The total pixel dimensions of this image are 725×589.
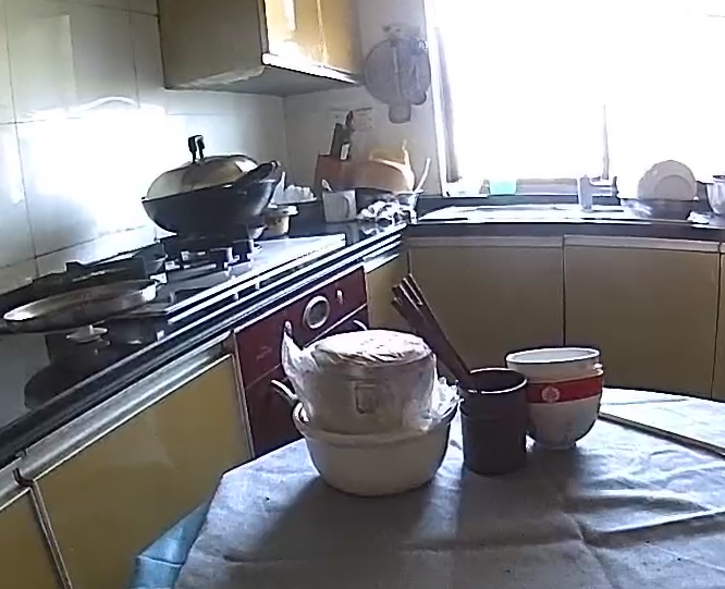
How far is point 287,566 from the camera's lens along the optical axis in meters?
0.576

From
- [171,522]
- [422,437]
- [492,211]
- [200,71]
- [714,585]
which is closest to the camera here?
[714,585]

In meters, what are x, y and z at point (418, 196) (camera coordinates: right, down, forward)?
(0.192, -0.345, 2.316)

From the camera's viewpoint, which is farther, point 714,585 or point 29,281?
point 29,281

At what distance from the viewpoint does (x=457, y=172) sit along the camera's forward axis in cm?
242.6

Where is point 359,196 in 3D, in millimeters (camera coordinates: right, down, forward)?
(-8, -315, 2124)

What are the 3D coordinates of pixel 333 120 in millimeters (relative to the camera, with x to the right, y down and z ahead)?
(-102, -643, 2395)

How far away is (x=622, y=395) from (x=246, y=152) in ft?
5.272

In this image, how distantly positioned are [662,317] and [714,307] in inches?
5.90

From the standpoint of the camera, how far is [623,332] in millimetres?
1709

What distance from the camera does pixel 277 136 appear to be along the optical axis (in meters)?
2.413

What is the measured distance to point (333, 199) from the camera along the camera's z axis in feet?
6.843

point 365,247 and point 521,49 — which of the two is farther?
point 521,49

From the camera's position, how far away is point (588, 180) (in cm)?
209.3

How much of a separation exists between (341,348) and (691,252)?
1.286m

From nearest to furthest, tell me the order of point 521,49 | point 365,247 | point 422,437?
point 422,437, point 365,247, point 521,49

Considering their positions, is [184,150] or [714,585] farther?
[184,150]

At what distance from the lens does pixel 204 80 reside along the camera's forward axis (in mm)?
1748

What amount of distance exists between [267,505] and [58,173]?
102.9 cm

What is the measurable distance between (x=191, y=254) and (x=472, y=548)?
3.318 feet

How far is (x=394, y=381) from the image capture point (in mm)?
685

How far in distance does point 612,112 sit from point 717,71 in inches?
16.96

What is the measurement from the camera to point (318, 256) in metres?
1.352
